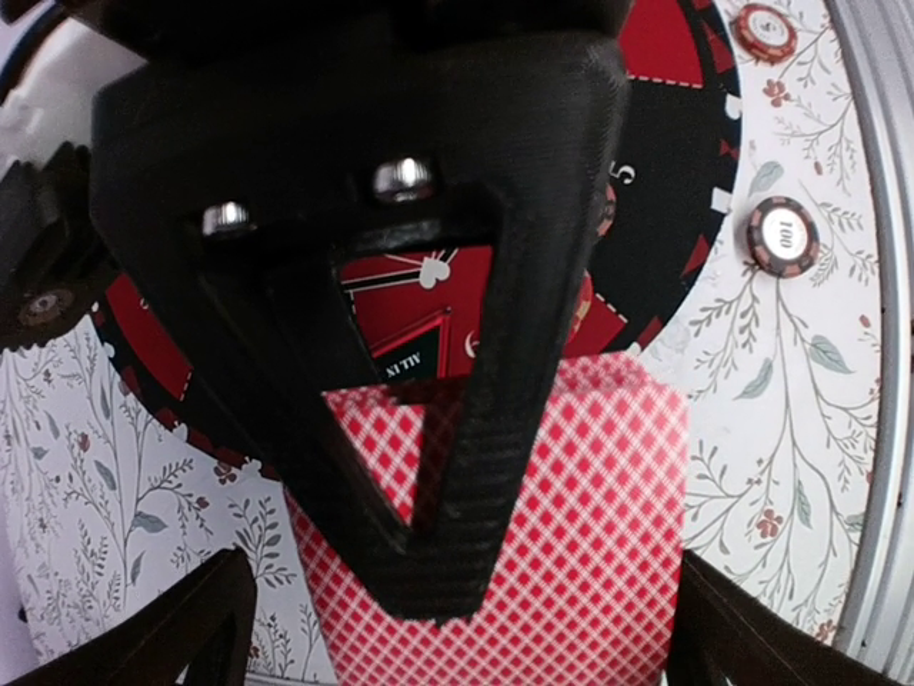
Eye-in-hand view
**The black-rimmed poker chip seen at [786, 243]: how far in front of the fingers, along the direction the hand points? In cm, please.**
13.6cm.

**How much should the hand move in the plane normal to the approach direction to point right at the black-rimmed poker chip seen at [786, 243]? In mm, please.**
Right by 162mm; up by 43mm.

